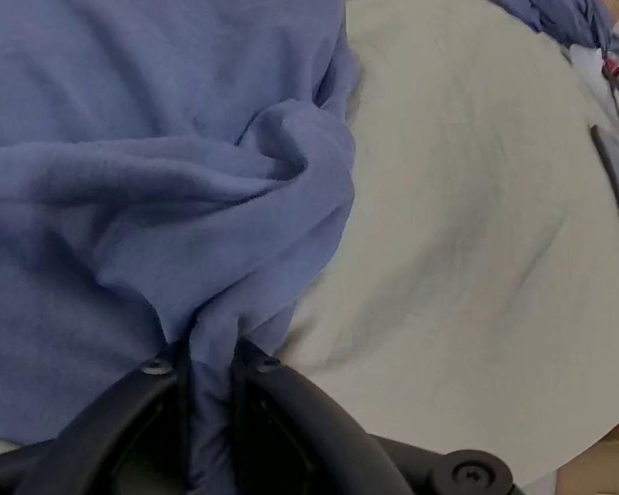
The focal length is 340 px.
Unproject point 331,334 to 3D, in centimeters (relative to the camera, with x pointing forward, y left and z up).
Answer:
(12.4, -0.9, -3.2)

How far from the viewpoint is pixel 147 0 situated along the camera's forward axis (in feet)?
0.465

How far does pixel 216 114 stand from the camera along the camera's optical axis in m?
0.132

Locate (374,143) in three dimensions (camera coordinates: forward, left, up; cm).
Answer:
(16.1, -3.3, 4.9)

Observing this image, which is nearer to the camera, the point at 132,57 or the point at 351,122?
the point at 132,57

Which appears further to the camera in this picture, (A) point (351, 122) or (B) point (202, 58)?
(A) point (351, 122)

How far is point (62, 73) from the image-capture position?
111 mm

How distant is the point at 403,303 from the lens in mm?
137

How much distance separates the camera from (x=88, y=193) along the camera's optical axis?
9.9cm

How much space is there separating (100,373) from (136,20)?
168mm

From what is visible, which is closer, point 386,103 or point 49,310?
point 49,310

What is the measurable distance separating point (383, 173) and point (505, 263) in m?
0.080

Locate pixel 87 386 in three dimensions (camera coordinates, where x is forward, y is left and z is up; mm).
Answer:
(89, 68, -49)

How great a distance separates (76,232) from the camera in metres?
0.097

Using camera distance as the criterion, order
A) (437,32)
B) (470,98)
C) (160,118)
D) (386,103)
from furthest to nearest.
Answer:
(437,32), (470,98), (386,103), (160,118)

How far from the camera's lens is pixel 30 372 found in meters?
0.083

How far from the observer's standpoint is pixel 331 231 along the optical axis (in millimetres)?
130

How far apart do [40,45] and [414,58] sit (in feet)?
0.744

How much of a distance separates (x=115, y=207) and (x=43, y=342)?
0.054m

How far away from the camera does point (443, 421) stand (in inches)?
5.02

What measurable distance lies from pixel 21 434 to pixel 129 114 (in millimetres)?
133

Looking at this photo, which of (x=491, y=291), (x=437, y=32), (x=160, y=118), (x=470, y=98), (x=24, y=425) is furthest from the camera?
(x=437, y=32)

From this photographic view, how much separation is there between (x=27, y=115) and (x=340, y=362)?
0.531ft
